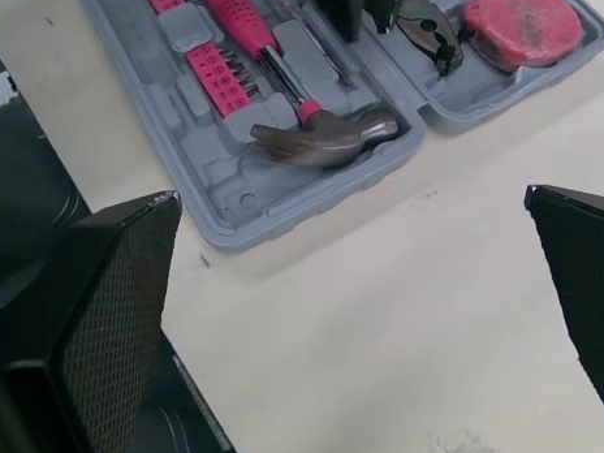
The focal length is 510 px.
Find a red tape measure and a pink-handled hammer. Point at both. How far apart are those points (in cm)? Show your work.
Red tape measure: pixel (522, 13), depth ~ 28.8 cm
Pink-handled hammer: pixel (236, 8), depth ~ 29.2 cm
Difference in the image plane ~ 16.3 cm
Depth difference = 29.2 - 28.8 = 0.4 cm
Straight-line distance = sqrt(difference in the image plane**2 + depth difference**2) = sqrt(16.3**2 + 0.4**2) = 16.3 cm
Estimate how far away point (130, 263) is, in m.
0.075
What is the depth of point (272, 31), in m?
0.290
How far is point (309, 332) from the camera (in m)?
0.224
